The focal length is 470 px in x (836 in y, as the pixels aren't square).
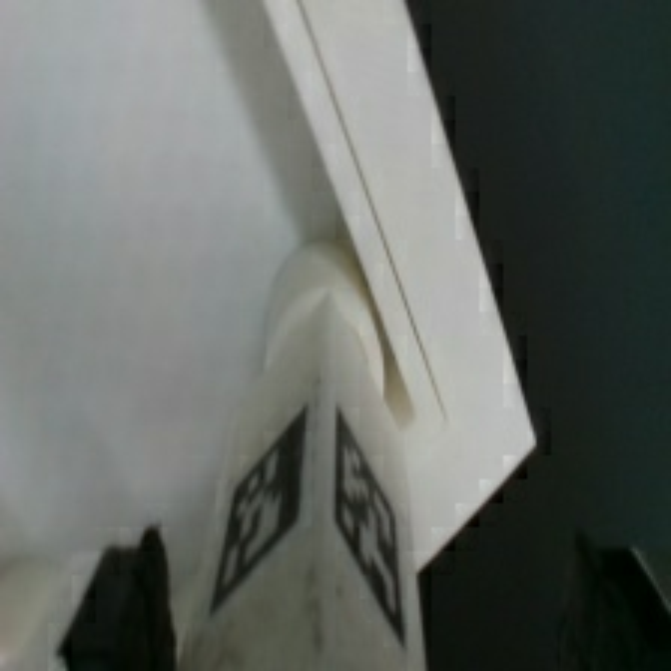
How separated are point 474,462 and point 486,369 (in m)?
0.017

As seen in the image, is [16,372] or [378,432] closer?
[378,432]

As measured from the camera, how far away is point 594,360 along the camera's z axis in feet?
0.562

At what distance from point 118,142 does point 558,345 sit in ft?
0.491

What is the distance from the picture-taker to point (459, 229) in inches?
5.00

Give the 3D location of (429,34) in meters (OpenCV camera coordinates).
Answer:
(0.027, -0.050, 0.143)

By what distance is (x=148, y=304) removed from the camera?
0.149 metres

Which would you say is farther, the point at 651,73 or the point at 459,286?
the point at 651,73

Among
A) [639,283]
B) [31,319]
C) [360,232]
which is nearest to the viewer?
[360,232]

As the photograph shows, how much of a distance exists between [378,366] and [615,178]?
0.092 meters

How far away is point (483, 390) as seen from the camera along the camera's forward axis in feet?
0.451

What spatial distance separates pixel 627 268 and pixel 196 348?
0.148m

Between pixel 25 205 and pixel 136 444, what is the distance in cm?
5.2

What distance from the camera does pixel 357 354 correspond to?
106 mm

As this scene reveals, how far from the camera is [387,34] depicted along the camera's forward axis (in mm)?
115

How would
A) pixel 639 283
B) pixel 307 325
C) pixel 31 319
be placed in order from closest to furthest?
pixel 307 325 → pixel 31 319 → pixel 639 283

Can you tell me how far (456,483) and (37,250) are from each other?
0.132 m

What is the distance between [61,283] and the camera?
145 millimetres

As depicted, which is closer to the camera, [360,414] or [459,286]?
[360,414]

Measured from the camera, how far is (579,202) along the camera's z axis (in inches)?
6.25

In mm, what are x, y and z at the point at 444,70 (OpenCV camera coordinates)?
(32, -45, 146)

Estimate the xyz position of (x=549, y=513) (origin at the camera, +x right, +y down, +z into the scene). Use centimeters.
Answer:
(8.1, 4.0, 18.3)

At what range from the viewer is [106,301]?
0.485ft
